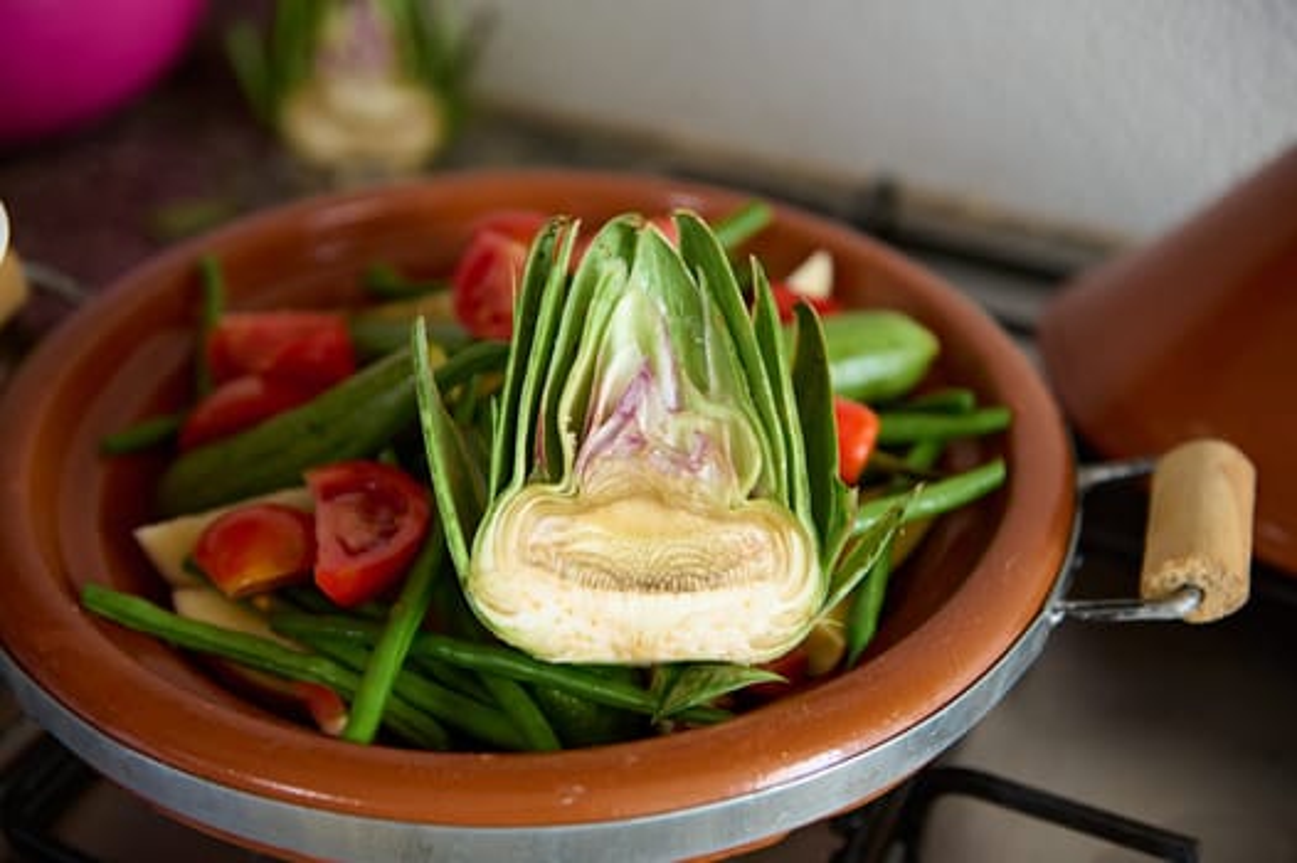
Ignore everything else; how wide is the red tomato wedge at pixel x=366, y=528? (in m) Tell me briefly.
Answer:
roughly 0.04 m
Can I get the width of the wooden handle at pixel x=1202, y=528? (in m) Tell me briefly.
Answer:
Looks like 0.03 m.
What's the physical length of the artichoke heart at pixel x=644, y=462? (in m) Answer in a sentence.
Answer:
My estimate is 0.10 m.
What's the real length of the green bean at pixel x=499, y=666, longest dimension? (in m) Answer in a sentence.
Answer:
It comes to about 0.11 m.
